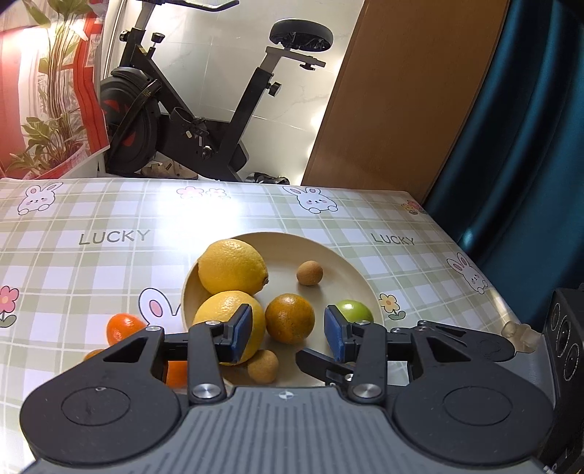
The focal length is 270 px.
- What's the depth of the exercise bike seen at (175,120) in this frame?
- 71.7 cm
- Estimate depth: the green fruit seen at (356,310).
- 22.8 cm
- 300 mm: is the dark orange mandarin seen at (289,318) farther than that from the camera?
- No
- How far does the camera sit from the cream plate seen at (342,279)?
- 29.9 cm
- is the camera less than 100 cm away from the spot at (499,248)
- Yes
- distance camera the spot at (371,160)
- 59.3 cm
